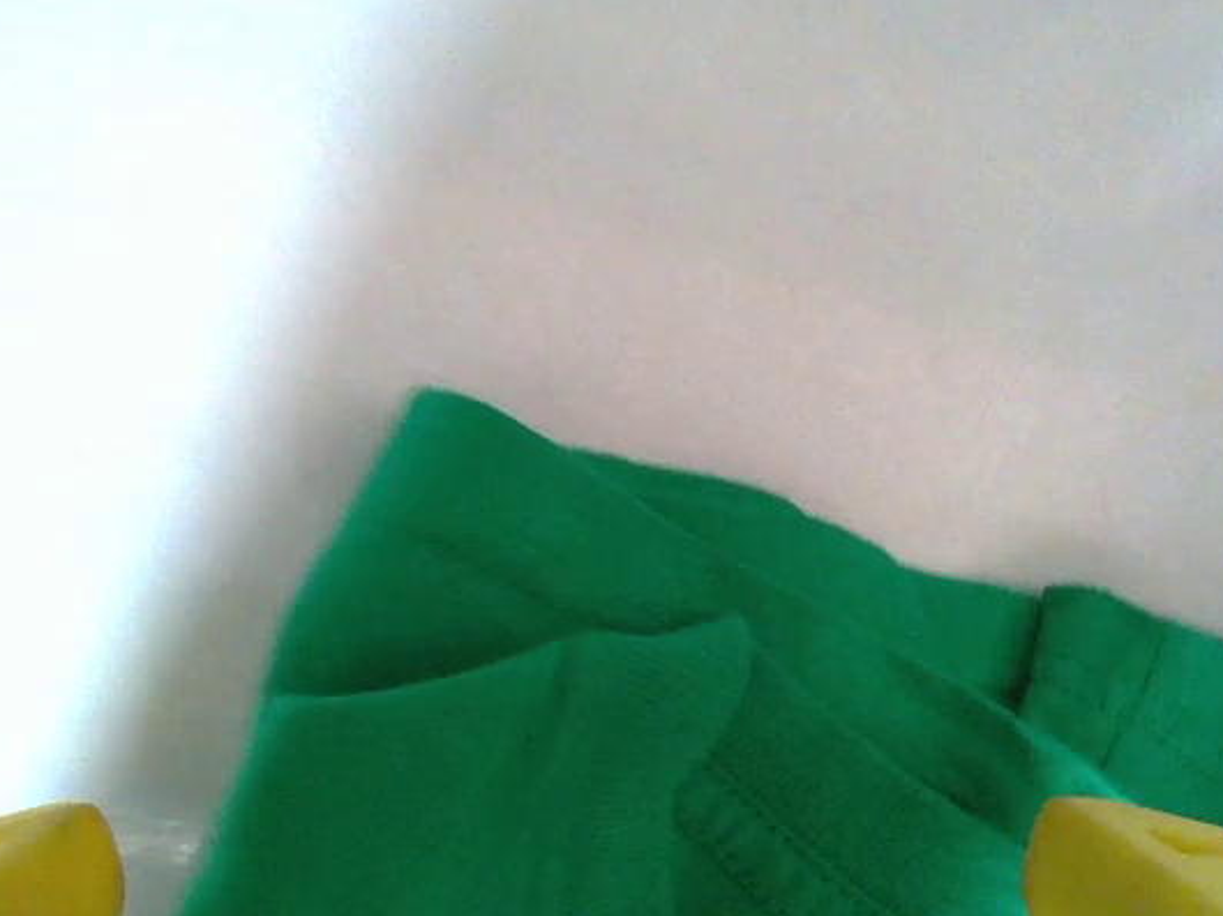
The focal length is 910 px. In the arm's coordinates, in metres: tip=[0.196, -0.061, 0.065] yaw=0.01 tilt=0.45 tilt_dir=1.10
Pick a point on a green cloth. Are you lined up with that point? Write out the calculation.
Green cloth: pixel (633, 771)
Going straight down, the gripper lands at: (509, 733)
Gap right in the image ~ 0.020 m
Gap up in the image ~ -0.008 m
Image right, in the arm's axes = (cos(yaw), sin(yaw)) = (cos(0.01), sin(0.01)) = (1.000, 0.010)
Image up, in the arm's axes = (-sin(yaw), cos(yaw)) = (-0.010, 1.000)
Move = gap right * image right + gap up * image up = 0.020 * (1.000, 0.010) + (-0.008) * (-0.010, 1.000) = (0.020, -0.008) m
New position = tip + move = (0.196, -0.061) + (0.020, -0.008) = (0.216, -0.069) m
Distance to move = sqrt(0.020**2 + (-0.008)**2) = 0.022 m
Lined up (within 0.02 m)? 0.022 >= 0.02, so no
